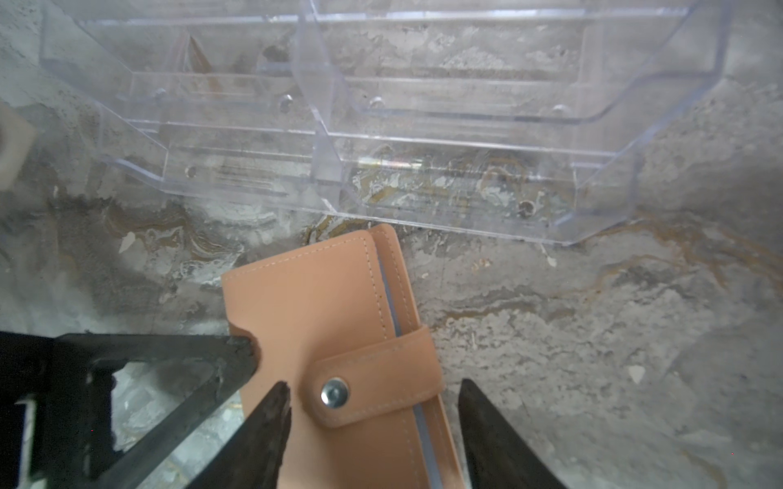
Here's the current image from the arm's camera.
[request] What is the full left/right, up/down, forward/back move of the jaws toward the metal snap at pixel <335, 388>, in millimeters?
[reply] 15 to the left; 1 up; 3 forward
